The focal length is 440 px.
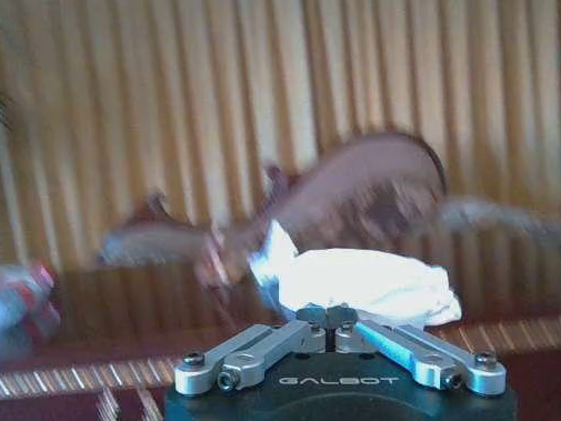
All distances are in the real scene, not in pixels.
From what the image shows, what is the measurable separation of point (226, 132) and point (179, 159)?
0.319 meters

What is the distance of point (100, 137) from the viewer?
2.611 metres

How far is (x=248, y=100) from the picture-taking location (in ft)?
8.376

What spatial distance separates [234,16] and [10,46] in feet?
4.278

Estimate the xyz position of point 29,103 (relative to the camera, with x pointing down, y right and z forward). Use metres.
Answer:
(-0.623, -1.462, 2.604)

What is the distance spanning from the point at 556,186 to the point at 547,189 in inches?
2.15

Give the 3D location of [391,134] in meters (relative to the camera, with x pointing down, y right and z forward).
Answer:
(-0.354, 0.520, 2.012)

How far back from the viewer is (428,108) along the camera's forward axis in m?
2.538

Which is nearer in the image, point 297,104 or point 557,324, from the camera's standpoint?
point 557,324

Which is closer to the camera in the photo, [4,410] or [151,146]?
[4,410]

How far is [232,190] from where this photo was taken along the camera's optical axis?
2617 millimetres

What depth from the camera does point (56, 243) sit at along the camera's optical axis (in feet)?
8.816

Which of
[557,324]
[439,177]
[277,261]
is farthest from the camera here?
[439,177]

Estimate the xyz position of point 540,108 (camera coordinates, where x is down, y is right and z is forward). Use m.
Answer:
(-0.609, 1.545, 2.496)

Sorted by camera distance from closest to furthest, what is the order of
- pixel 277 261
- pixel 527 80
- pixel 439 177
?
pixel 277 261 < pixel 439 177 < pixel 527 80

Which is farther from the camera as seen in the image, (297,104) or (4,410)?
(297,104)

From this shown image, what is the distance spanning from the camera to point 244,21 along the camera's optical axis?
250.5 cm

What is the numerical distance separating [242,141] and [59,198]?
45.34 inches

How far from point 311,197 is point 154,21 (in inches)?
56.22

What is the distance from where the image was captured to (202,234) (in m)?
2.061

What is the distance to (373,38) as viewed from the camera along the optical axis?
2512mm

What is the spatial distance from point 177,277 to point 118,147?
81.73 inches

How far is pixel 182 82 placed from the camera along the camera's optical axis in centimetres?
255.7
